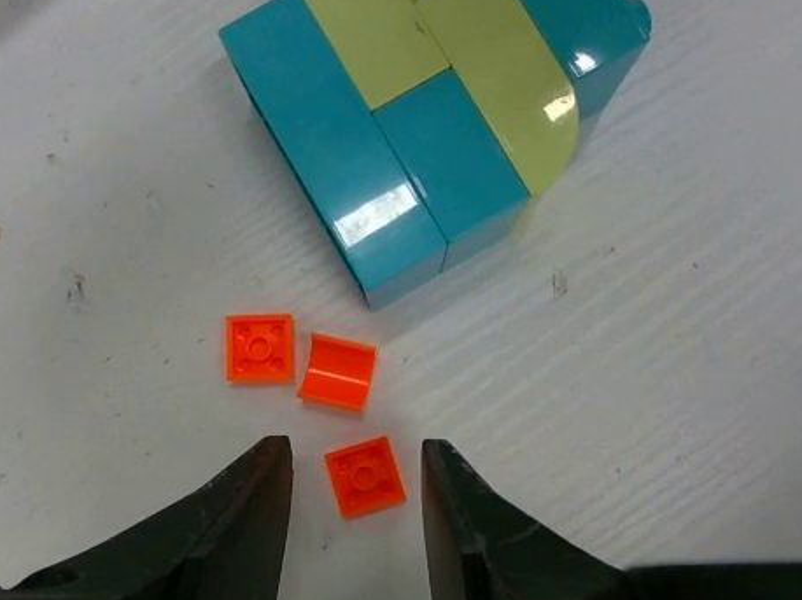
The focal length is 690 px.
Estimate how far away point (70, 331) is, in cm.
17.1
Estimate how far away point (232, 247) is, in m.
0.17
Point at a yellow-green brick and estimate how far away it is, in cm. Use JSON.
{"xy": [485, 32], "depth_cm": 14.0}
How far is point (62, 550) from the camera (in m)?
0.17
